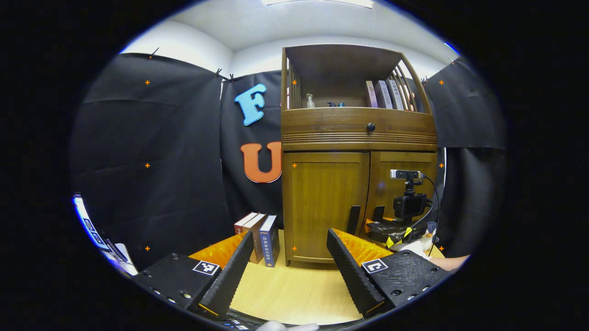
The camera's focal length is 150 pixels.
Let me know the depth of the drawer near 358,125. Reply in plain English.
Depth: 416 mm.
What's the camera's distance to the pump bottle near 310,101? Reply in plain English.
Somewhere near 752 mm.
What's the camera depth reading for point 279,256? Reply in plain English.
I'd say 637 mm.
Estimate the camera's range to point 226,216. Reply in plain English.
Its depth is about 979 mm.
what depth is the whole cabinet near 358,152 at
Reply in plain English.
Close to 424 mm.
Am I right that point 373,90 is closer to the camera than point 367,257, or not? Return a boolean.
False
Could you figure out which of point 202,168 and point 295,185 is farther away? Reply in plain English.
Point 202,168, by depth.
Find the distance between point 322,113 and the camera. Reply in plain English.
Approximately 443 mm.
